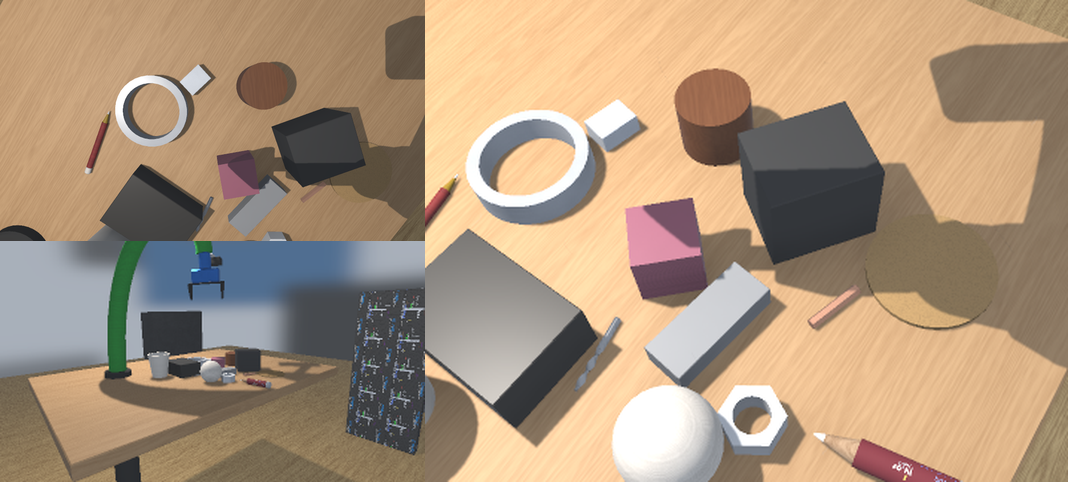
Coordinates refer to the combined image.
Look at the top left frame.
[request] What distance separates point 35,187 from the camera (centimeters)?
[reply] It's about 39.8 cm away.
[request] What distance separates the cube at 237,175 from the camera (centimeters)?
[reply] It's about 35.2 cm away.
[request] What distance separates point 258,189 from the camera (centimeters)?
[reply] It's about 35.5 cm away.
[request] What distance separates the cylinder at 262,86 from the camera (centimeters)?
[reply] It's about 33.7 cm away.
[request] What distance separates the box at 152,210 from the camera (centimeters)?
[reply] It's about 35.9 cm away.
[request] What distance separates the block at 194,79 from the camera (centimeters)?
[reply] It's about 36.4 cm away.
